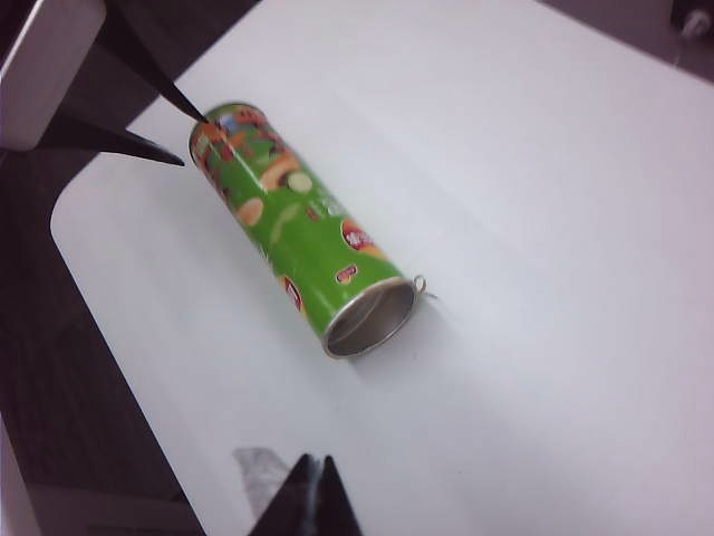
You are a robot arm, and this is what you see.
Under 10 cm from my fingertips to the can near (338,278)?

Nope

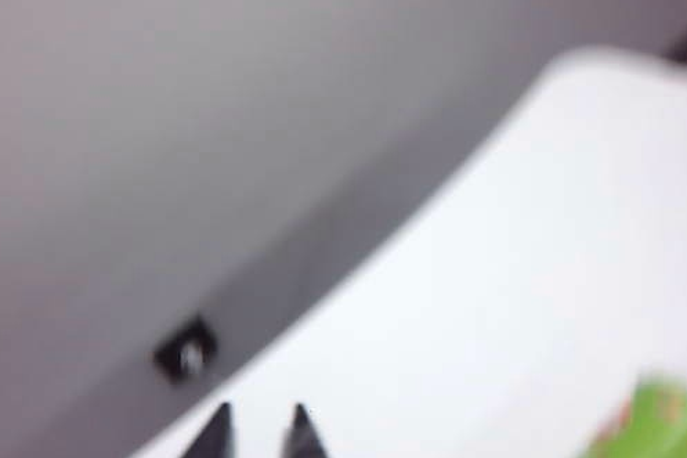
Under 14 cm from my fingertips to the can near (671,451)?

Nope

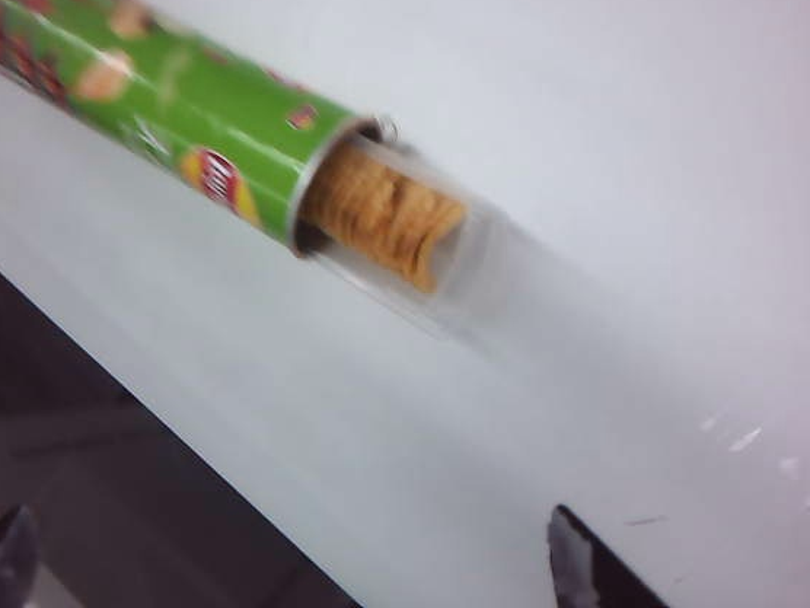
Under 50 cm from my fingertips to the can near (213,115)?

Yep

